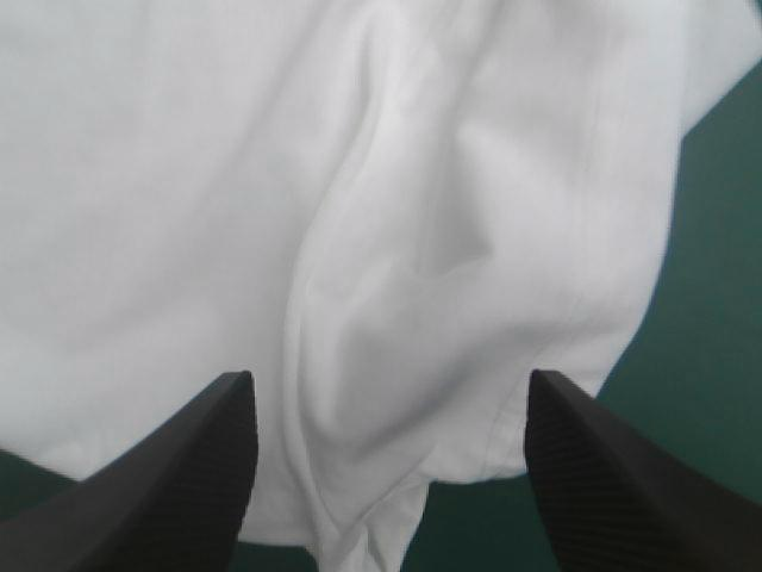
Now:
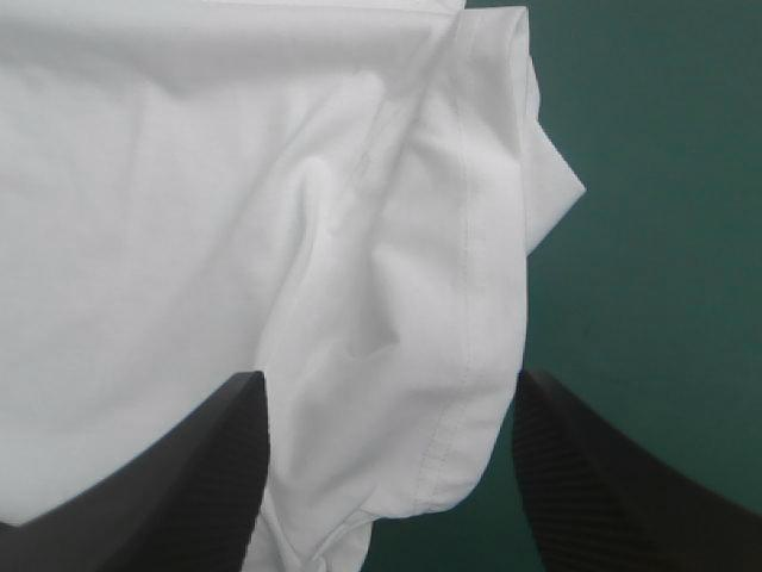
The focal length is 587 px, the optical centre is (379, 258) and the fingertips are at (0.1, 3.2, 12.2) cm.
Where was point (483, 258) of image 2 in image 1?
[616, 141]
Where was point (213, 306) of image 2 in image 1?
[245, 203]
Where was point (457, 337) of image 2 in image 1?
[570, 253]
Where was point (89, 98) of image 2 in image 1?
out of view
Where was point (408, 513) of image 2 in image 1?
[474, 477]
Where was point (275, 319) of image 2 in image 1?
[322, 223]
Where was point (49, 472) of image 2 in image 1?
[51, 397]
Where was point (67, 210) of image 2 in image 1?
[73, 72]
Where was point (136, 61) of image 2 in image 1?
out of view
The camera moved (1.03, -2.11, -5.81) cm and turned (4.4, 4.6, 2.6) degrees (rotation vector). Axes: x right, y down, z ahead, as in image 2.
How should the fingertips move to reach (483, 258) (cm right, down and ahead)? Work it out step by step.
Same point in image 1: (616, 141)
Lens distortion: small
Without the rotation = (616, 141) rotated by (-4.4, -4.6, -2.6) degrees = (556, 181)
Parallax in y = 181 - 258 = -77 px
Pixels from centre = 181 - 258 = -77 px
Depth = (focal length × move down - pixels from centre × move ahead) / parallax = (587 × (-2.11) - (-77) × (-5.81)) / (-77) = (-1238.57 - 447.37) / (-77) = -1685.94 / (-77) = 21.9 cm
Right of the camera = (x - centre x) × depth / focal length = (483 - 379) × 21.9 / 587 = 3.9 cm
Down from the camera = (y - centre y) × depth / focal length = (258 - 258) × 21.9 / 587 = 0.0 cm
Offset = (right, down, depth) - fingertips = (3.9, 0.0, 21.9) - (0.1, 3.2, 12.2) = (3.8, -3.2, 9.7) cm
If I closed now, would that point be between the fingertips? no
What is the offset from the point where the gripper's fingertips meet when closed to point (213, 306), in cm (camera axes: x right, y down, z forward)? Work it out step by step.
Same point in image 1: (245, 203)
Lens distortion: small
Without the rotation = (245, 203) rotated by (-4.4, -4.6, -2.6) degrees = (194, 255)
Parallax in y = 255 - 306 = -51 px
Pixels from centre = 255 - 258 = -3 px
Depth = (focal length × move down - pixels from centre × move ahead) / parallax = (587 × (-2.11) - (-3) × (-5.81)) / (-51) = (-1238.57 - 17.43) / (-51) = -1256 / (-51) = 24.6 cm
Right of the camera = (x - centre x) × depth / focal length = (213 - 379) × 24.6 / 587 = -7.0 cm
Down from the camera = (y - centre y) × depth / focal length = (306 - 258) × 24.6 / 587 = 2.0 cm
Offset = (right, down, depth) - fingertips = (-7.0, 2.0, 24.6) - (0.1, 3.2, 12.2) = (-7.1, -1.2, 12.4) cm
If I closed now, would that point be between the fingertips? no
